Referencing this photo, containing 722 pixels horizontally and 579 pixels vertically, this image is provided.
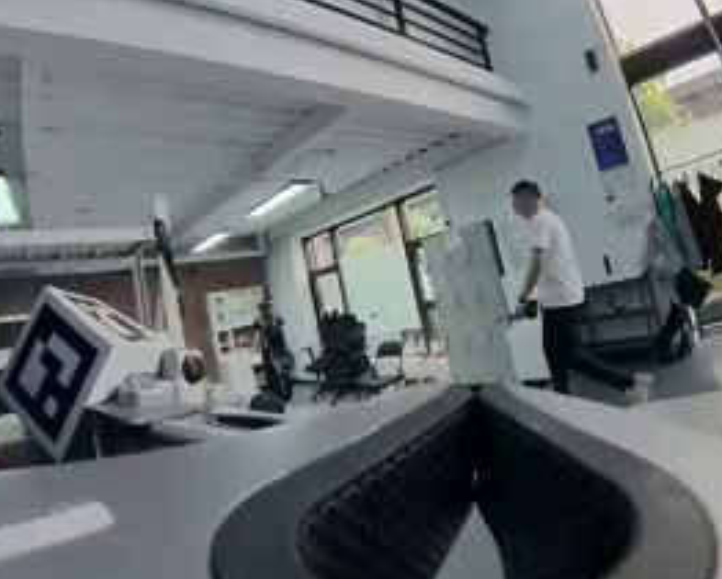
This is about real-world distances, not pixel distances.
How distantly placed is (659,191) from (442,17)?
263.6 centimetres

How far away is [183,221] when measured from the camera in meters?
5.335

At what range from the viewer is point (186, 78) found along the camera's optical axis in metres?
1.895

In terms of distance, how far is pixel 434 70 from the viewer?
276.3cm

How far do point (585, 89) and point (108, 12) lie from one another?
11.537 ft

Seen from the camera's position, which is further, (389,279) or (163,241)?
(389,279)

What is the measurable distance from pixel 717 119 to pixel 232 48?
3.631 metres

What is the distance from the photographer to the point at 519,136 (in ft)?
11.939

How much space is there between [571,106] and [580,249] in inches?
52.92

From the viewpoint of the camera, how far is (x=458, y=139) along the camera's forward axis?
13.384 ft

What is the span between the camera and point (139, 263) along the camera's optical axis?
2065mm

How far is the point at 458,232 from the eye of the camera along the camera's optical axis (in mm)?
3949

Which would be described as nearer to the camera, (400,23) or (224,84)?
(224,84)

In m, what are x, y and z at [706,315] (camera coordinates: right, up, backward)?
(2.887, -0.387, -2.833)

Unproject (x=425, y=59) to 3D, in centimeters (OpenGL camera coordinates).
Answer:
(41.5, 167.2, -271.8)

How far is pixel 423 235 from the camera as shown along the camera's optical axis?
510.9 cm

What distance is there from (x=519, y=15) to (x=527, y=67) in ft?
1.956

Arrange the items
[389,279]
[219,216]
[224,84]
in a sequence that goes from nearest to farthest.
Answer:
[224,84], [219,216], [389,279]

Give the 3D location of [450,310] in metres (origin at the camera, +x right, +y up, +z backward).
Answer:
(0.889, -0.227, -4.218)

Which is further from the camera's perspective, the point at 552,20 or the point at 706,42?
the point at 552,20

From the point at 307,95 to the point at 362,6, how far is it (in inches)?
45.87

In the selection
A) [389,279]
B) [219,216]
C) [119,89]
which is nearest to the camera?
[119,89]

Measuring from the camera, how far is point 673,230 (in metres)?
2.550
